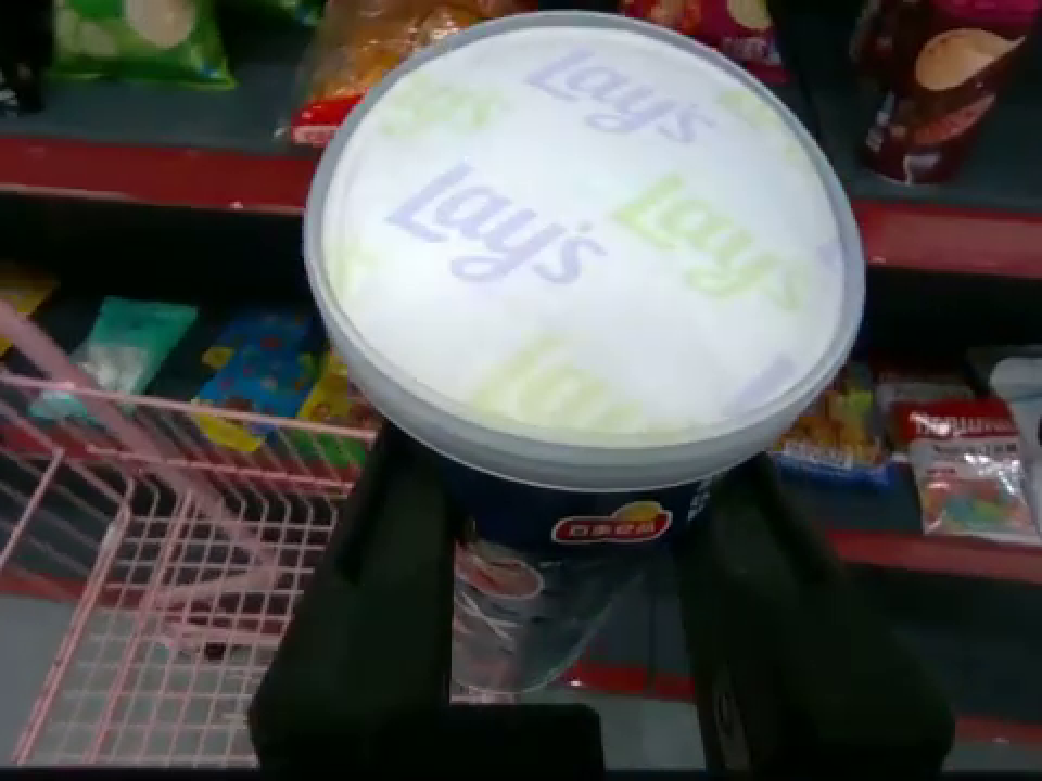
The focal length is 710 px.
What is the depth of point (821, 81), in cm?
57.6
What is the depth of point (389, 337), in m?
0.066
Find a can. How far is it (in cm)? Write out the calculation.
Pixel: (960, 35)
Edge pixels: (890, 49), (993, 105)
Span in pixels = sqrt((993 - 890)^2 + (105 - 49)^2) = 117 px
Real span: about 7.3 cm
Depth = focal length * real span / span in pixels = 710 * 7.3 / 117 = 44.3 cm
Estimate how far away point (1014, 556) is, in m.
0.763
